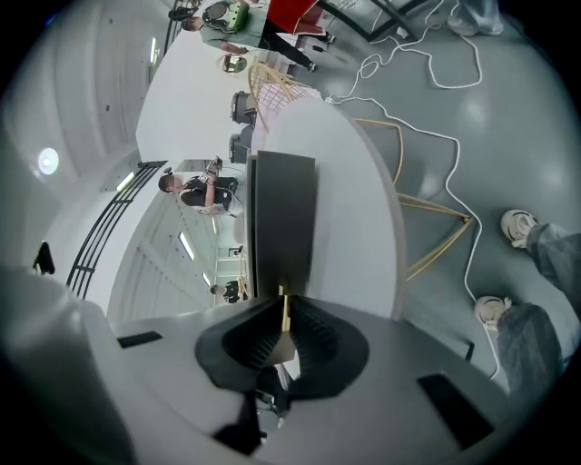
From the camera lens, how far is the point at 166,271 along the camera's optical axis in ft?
8.142

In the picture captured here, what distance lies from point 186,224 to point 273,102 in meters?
4.449

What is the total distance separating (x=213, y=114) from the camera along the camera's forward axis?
7.272ft

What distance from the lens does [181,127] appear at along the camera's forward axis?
220.1 cm

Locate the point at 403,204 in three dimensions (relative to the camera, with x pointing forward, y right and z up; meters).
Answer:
(0.548, 0.556, 0.122)

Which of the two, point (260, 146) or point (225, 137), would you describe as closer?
point (260, 146)

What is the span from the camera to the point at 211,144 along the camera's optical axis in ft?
8.903

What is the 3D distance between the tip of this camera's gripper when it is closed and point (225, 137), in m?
3.664

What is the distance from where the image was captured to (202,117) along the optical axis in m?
2.193

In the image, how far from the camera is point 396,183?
58.4cm

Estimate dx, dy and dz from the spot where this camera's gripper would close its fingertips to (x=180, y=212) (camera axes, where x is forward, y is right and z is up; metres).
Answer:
(3.218, -3.114, 0.540)

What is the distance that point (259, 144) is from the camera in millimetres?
952

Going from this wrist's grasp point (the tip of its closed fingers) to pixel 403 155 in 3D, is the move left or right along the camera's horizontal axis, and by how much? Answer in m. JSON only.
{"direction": "right", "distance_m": 0.582}

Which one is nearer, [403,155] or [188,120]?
[403,155]

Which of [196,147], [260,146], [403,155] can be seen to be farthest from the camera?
[196,147]

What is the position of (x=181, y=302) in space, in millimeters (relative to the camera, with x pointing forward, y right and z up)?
(2908, -2937, -1990)

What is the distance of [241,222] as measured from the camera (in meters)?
0.959

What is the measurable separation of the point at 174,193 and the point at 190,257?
6.009ft

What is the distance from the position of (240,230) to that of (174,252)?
10.999 feet

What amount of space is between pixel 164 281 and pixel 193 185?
2.682 metres

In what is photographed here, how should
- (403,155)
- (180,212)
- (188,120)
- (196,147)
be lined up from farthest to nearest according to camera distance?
(180,212) → (196,147) → (188,120) → (403,155)

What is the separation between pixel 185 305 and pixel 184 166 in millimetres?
3874

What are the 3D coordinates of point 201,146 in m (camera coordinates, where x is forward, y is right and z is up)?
(2.690, -2.127, 2.017)

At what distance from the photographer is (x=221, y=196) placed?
4.324 ft

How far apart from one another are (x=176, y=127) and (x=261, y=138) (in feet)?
10.331
